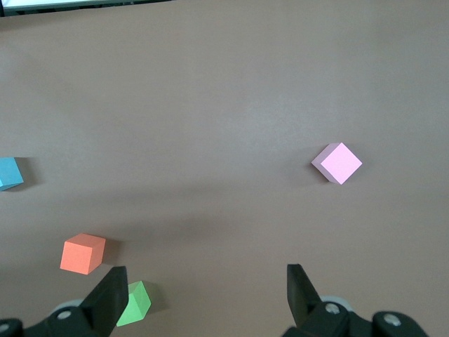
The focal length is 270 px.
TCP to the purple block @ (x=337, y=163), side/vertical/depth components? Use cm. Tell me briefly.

23.4 cm right, 2.9 cm up and 37.2 cm forward to get there.

